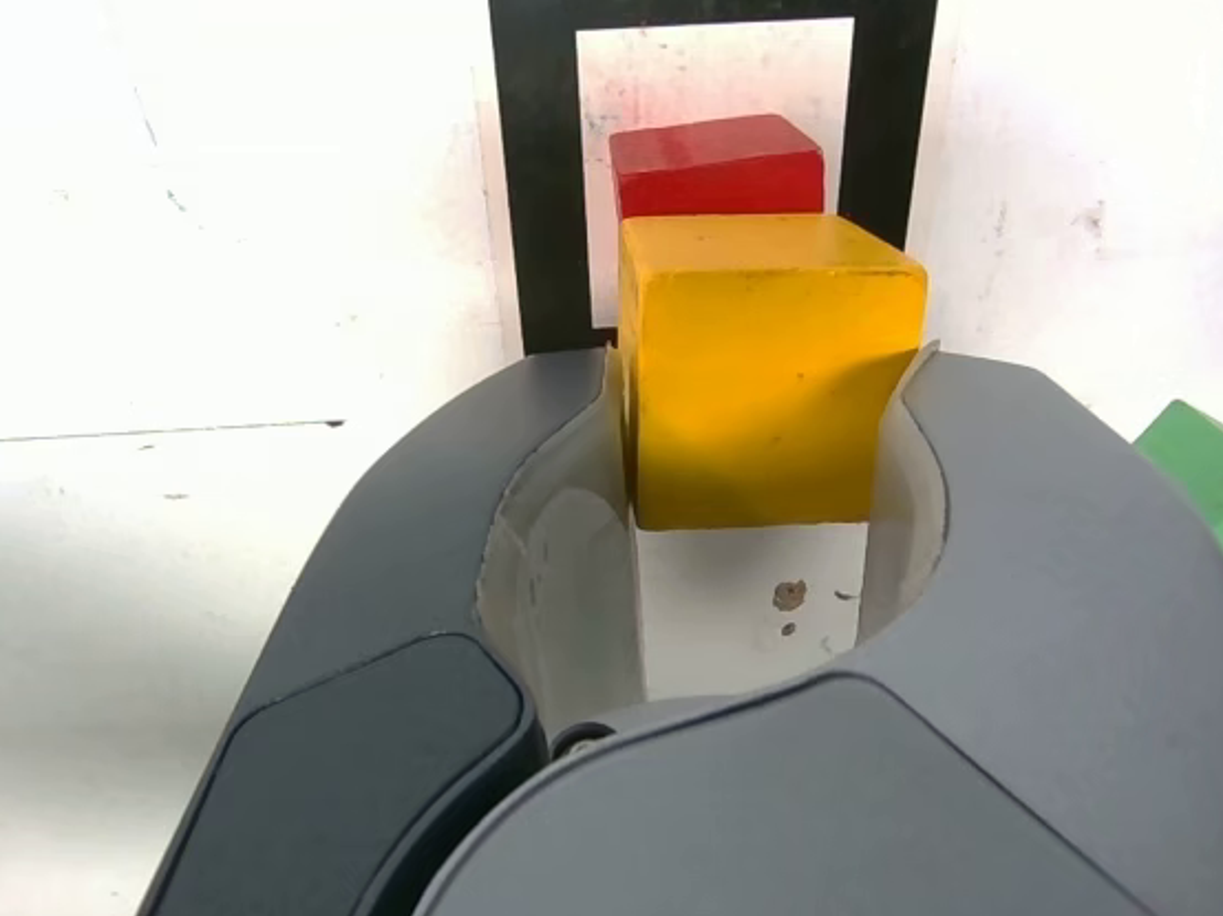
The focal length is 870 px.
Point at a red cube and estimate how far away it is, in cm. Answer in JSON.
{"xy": [738, 162], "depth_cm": 16.3}
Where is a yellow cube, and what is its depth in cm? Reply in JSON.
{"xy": [767, 327], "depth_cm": 11.2}
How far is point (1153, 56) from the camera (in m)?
0.196
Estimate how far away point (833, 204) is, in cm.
20.9
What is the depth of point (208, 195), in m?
0.199
